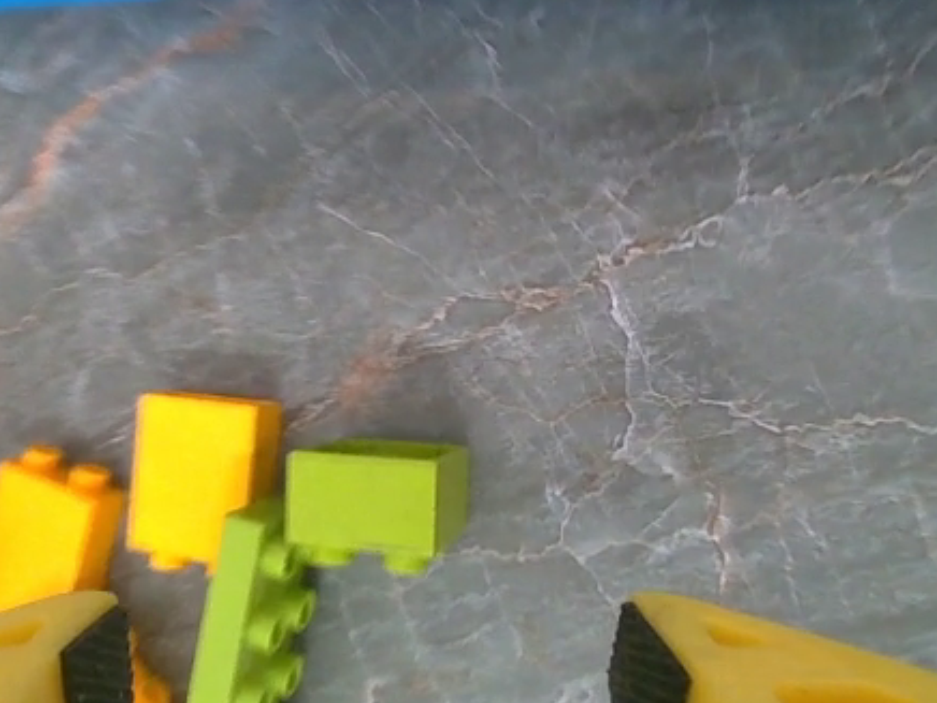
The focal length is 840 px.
> To decrease the gap between the orange brick at (50,519) and the lime green brick at (246,669) by moving only the orange brick at (50,519), do I sweep it left or right in the image? Answer in JSON.
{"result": "right"}
> Suppose the orange brick at (50,519) leans over sideways onto the square green brick at (381,497). Which side of the orange brick at (50,519) should be propped, right or left, camera's view? Answer in JSON.
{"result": "right"}
> Say someone nudges the lime green brick at (246,669) straight toward the middle of the picture. Would it slide left or right? Answer in JSON.
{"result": "right"}
